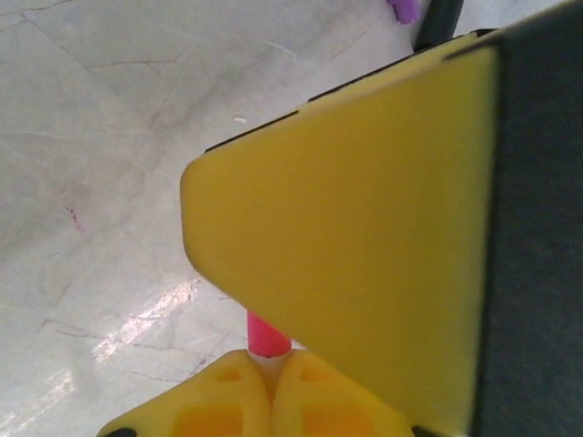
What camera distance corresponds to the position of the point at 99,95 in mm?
112

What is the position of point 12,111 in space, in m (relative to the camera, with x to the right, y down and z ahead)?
(-0.066, -0.025, 0.098)

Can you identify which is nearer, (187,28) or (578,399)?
(578,399)

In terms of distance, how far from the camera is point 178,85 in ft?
0.421

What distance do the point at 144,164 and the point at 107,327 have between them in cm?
4.9

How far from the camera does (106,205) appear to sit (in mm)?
118

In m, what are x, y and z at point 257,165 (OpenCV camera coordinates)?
(-0.004, -0.006, 0.048)

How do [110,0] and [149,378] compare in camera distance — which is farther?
[149,378]

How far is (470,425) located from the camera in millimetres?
41

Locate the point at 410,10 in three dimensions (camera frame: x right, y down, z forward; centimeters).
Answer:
(5.3, -9.3, 19.5)

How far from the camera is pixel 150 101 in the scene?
12.3cm

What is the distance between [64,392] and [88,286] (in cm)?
3.1

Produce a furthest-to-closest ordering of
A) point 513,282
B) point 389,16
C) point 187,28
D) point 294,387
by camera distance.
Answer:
1. point 389,16
2. point 187,28
3. point 294,387
4. point 513,282

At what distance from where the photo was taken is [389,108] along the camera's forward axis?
0.125 feet

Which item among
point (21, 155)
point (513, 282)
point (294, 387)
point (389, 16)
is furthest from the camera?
point (389, 16)

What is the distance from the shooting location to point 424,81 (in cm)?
3.6

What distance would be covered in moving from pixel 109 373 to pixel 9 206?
5.7 cm

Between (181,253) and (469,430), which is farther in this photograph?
(181,253)

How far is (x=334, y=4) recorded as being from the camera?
171 mm

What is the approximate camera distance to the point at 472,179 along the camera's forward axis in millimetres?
35

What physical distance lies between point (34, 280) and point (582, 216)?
0.116 meters

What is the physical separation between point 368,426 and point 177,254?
0.088m
